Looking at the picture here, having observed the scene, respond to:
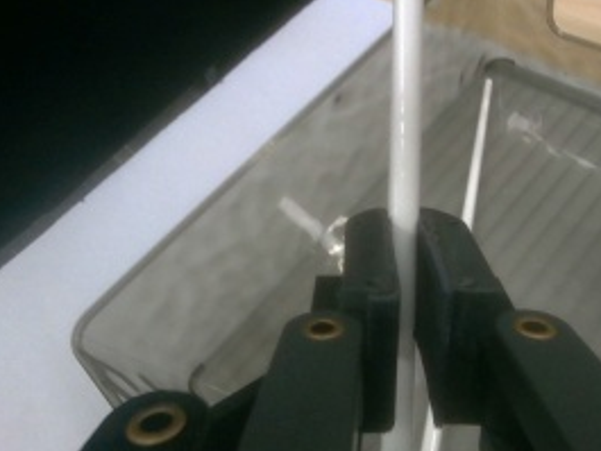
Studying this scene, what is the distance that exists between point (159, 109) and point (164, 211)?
43.31 inches

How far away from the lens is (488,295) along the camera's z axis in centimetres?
7.1

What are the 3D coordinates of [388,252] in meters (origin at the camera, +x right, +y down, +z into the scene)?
(0.015, 0.004, 0.080)

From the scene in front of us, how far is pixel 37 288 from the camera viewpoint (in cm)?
31.6

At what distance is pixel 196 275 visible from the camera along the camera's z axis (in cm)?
21.8

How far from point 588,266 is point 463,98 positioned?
4.77 inches

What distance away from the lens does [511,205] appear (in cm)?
23.4

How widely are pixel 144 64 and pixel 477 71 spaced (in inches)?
43.29

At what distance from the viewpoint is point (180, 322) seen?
0.226 m

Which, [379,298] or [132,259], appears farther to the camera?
[132,259]

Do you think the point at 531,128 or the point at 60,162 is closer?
the point at 531,128

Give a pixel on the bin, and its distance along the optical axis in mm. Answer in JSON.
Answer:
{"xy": [221, 284], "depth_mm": 230}

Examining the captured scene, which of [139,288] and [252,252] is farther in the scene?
[252,252]

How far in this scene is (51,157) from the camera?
1203mm

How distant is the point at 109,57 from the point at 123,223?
38.07 inches

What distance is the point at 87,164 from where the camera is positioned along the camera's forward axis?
4.201ft

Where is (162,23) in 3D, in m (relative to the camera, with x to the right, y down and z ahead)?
(-0.323, -0.479, 1.200)

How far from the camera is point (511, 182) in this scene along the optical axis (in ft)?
0.789
